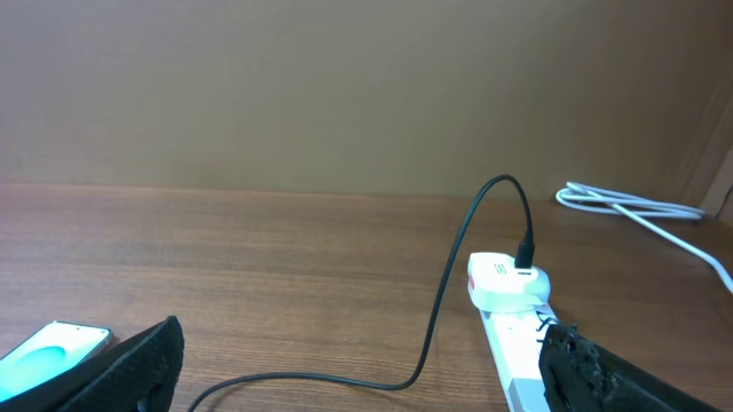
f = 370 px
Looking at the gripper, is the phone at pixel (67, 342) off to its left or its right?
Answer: left
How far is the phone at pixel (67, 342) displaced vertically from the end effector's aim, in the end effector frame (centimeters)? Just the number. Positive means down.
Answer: +17.1
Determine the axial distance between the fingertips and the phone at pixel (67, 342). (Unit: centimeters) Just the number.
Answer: 16.8
